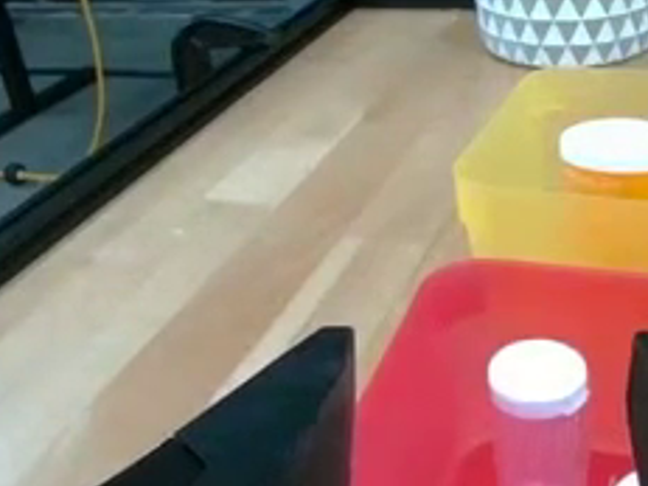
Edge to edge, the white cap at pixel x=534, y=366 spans 2.5 centimeters.
